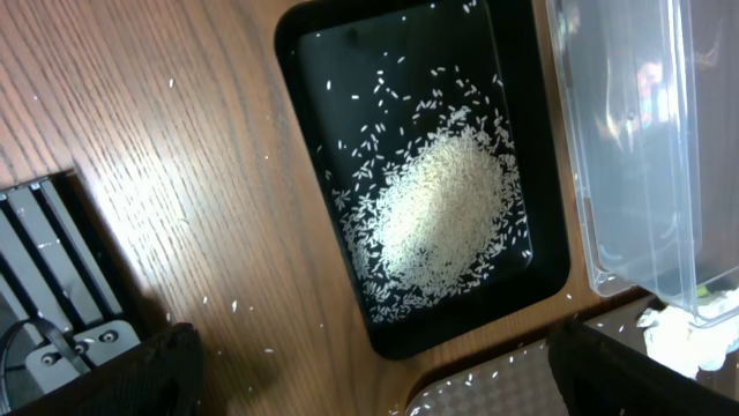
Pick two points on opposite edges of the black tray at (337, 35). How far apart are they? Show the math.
Actual size ~ 18.9 cm
Edges: (322, 191), (547, 117)
Size in pixels = sqrt((547 - 322)**2 + (191 - 117)**2) = 237 px
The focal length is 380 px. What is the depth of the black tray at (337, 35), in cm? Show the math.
Distance from the camera = focal length * actual size / size in pixels = 380 * 18.9 / 237 = 30.3 cm
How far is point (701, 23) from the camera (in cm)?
34.5
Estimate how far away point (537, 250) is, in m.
0.355
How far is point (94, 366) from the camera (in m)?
0.259
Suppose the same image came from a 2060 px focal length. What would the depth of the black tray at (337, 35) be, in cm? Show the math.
Distance from the camera = focal length * actual size / size in pixels = 2060 * 18.9 / 237 = 164.3 cm
